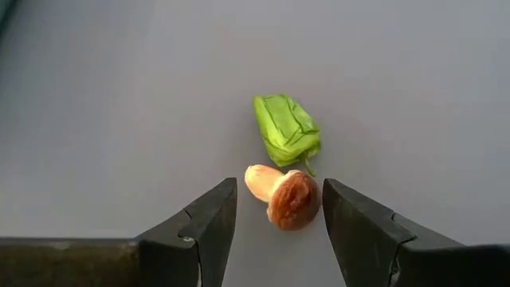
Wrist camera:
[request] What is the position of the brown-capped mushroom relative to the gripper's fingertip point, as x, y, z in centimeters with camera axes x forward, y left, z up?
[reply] (-0.3, -0.3, 0.0)
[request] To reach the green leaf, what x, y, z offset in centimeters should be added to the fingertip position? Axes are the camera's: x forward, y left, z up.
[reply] (0.5, -0.4, 2.7)
